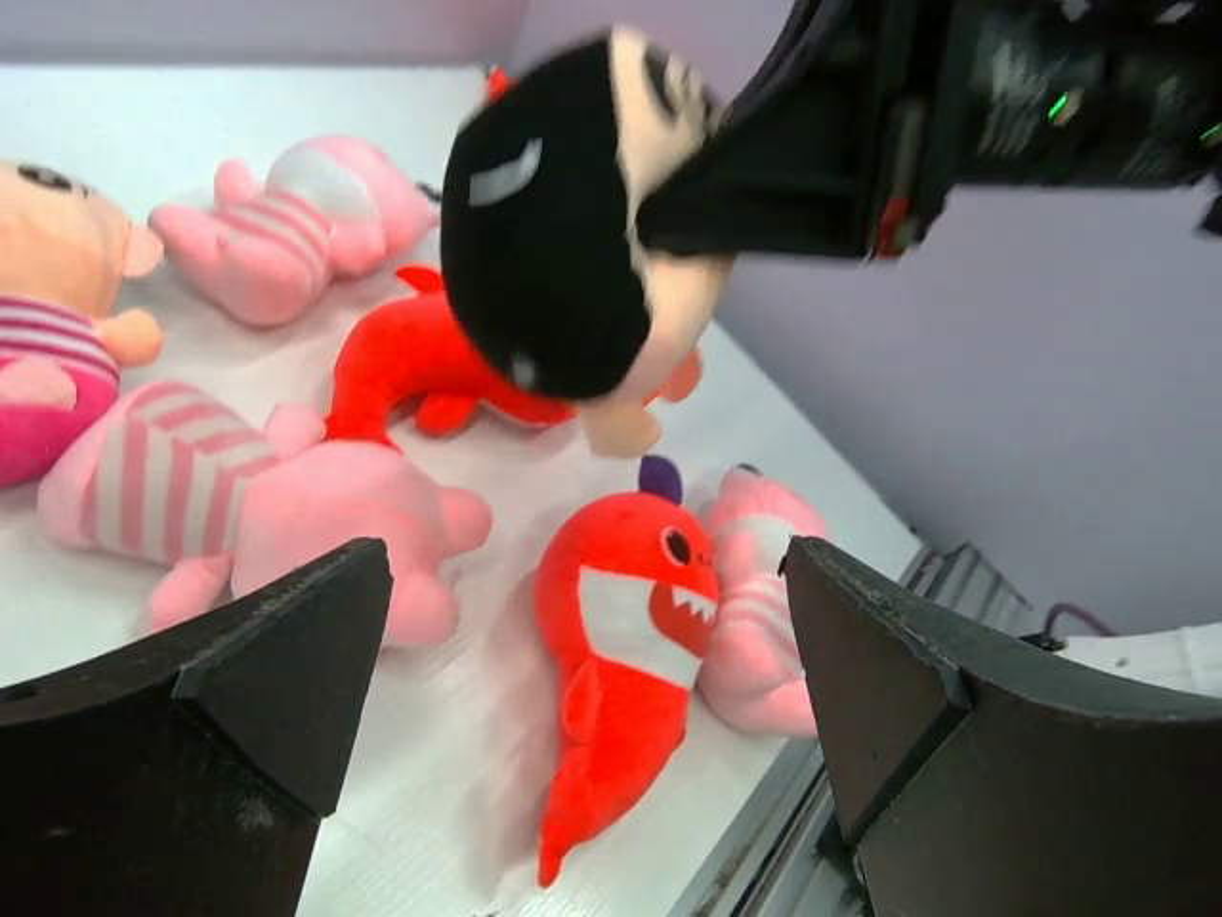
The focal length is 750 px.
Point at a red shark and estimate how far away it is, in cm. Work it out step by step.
Pixel: (625, 587)
Endpoints: (627, 493), (627, 810)
Size in the image = 810 − 493 = 317 px
Real size ≈ 17.0 cm
Depth = focal length × real size / size in the image = 750 × 17.0 / 317 = 40.2 cm
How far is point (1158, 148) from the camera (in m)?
0.245
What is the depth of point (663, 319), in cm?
24.5
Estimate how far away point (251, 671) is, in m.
0.094
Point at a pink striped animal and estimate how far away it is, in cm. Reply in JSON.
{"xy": [753, 682], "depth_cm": 43.8}
